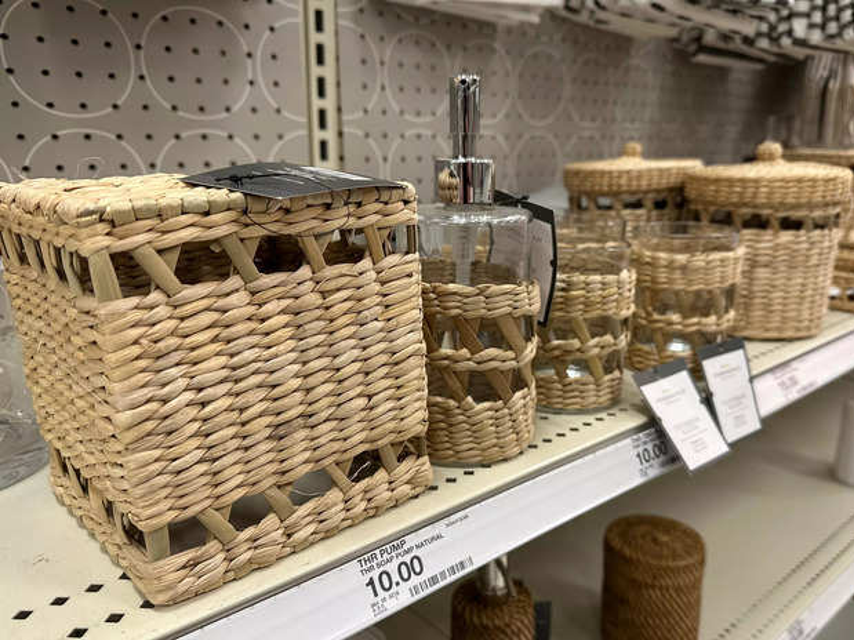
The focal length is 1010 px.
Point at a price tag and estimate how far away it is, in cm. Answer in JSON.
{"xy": [410, 567], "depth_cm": 49.0}
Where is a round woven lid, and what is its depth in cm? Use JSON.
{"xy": [769, 184], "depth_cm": 74.0}
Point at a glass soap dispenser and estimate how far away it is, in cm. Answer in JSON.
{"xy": [475, 304], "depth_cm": 52.7}
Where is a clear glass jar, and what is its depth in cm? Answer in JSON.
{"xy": [682, 288], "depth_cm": 67.2}
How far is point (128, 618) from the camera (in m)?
0.44
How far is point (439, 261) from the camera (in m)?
0.55
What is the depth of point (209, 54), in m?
0.67
